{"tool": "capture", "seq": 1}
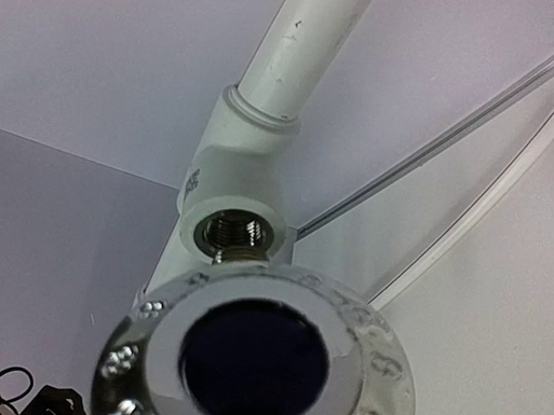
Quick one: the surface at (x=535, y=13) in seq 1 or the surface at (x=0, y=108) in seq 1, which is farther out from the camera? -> the surface at (x=0, y=108) in seq 1
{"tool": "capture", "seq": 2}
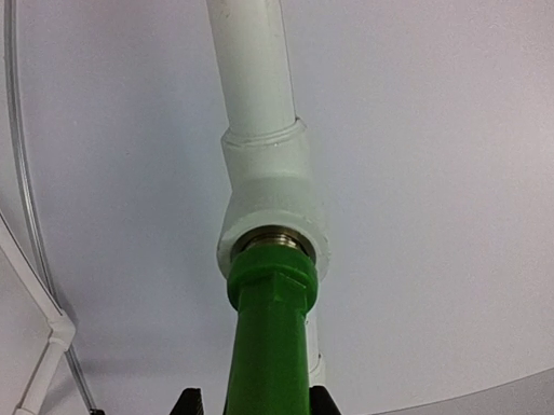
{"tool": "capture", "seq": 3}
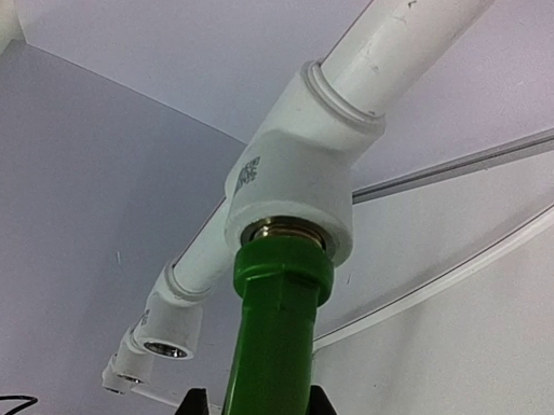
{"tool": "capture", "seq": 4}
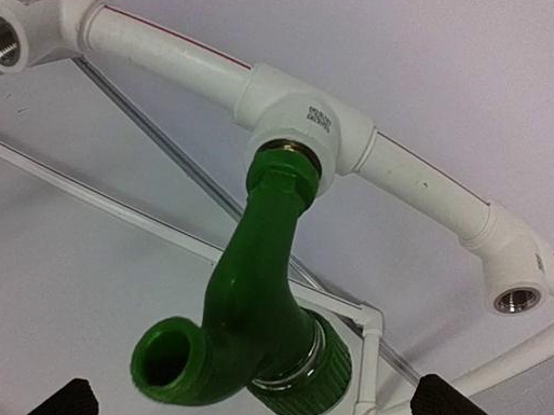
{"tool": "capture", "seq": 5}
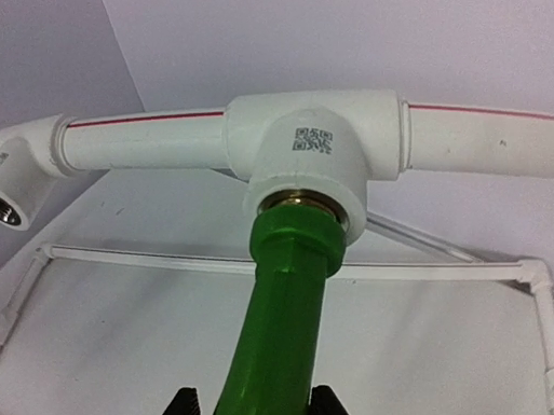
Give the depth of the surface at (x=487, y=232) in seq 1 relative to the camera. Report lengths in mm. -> around 448 mm
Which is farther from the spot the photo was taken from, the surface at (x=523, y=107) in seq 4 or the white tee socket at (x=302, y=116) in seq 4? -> the surface at (x=523, y=107) in seq 4
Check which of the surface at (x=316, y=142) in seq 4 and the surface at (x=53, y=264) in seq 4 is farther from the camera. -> the surface at (x=53, y=264) in seq 4
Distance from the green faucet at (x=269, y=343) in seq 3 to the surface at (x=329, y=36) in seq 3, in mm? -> around 479 mm
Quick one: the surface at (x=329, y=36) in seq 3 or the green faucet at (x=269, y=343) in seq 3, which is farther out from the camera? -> the surface at (x=329, y=36) in seq 3
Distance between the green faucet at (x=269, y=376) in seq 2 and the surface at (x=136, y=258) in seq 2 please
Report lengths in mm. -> around 488 mm
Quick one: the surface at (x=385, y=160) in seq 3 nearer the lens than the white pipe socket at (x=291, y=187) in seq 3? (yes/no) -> no
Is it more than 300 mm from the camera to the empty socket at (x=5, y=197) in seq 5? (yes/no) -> no
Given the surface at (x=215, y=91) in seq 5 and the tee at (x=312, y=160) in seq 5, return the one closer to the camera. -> the tee at (x=312, y=160) in seq 5
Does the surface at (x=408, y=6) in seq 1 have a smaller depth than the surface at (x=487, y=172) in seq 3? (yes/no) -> yes
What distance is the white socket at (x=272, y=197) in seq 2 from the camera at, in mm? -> around 112 mm
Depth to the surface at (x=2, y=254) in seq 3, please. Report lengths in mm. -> around 661 mm
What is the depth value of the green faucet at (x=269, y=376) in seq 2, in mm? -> around 73 mm
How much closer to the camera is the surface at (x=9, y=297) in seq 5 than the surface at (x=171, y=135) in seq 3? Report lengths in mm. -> 254 mm
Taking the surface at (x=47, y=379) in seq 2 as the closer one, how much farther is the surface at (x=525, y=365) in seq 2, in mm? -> around 116 mm
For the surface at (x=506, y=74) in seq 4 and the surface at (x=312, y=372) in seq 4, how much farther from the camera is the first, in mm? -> around 240 mm
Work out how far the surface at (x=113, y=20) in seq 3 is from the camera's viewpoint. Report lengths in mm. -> around 578 mm
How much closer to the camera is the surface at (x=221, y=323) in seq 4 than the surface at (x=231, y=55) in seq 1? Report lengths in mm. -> 438 mm
